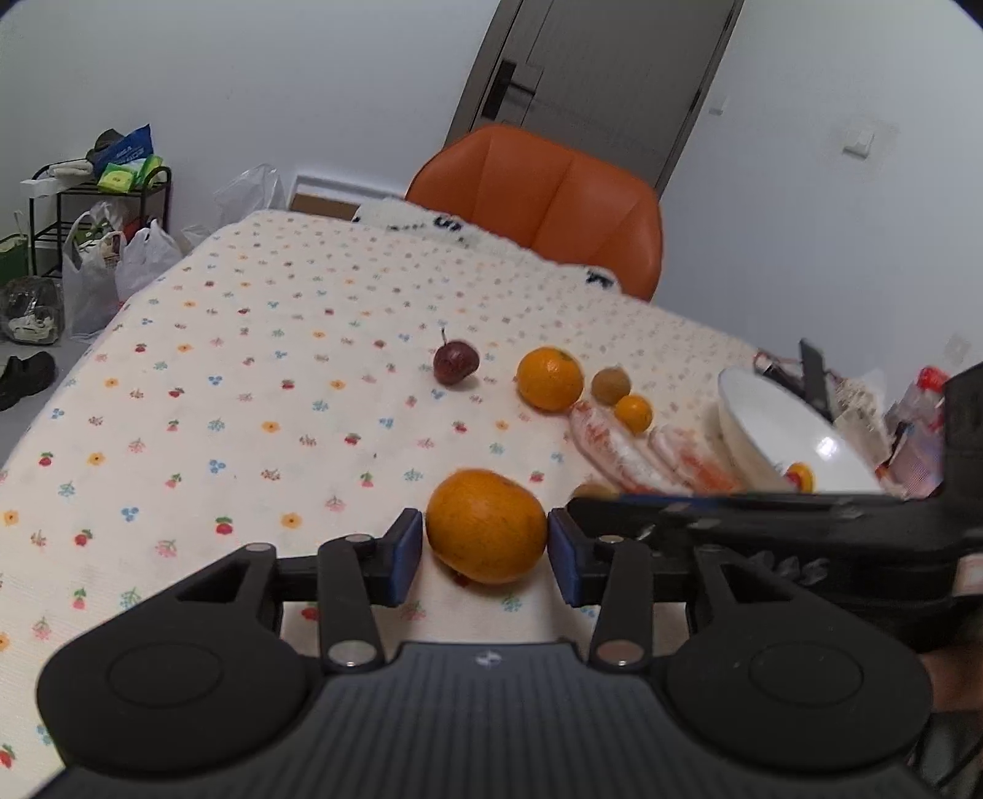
Guess how far the cloth located at (261, 395) is from the lens.

~20.0cm

Any idea how far the brown fruit located at (612, 384) is from the big orange located at (486, 525)?

~18.7cm

I'm curious how wide the big orange located at (486, 525) is.

~4.1cm

Work out how far the big orange located at (486, 525) is from the camera's viewpoint.

~13.8cm

